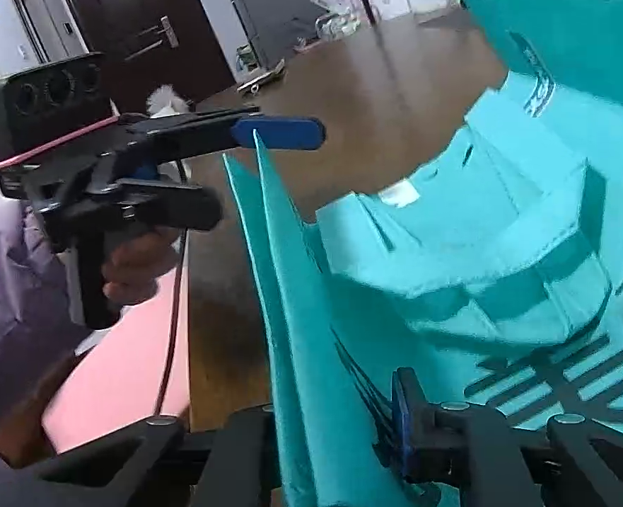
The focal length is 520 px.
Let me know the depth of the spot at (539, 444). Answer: Around 8.4 cm
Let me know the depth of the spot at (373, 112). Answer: Around 49.4 cm
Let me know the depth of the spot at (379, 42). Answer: Around 83.5 cm
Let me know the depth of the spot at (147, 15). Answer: Around 414.4 cm
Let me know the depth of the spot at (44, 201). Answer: Around 22.8 cm
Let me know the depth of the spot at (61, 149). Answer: Around 27.9 cm
